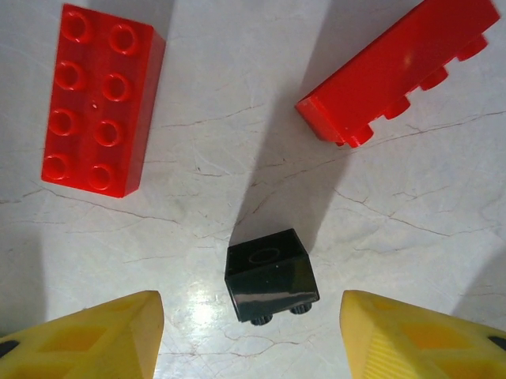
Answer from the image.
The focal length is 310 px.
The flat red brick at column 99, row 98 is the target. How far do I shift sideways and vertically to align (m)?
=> 0.053 m to the left and 0.054 m up
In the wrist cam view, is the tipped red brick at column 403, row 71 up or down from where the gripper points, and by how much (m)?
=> 0.063 m up
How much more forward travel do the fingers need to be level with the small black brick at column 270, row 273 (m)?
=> 0.018 m
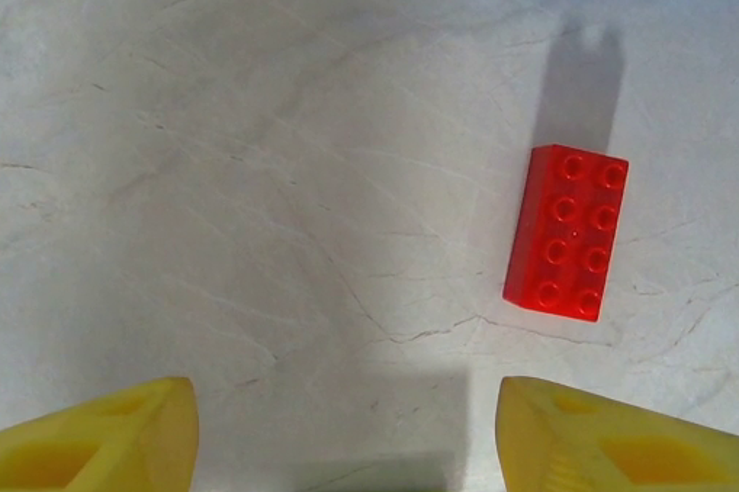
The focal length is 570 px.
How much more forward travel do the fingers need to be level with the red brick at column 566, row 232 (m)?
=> 0.116 m
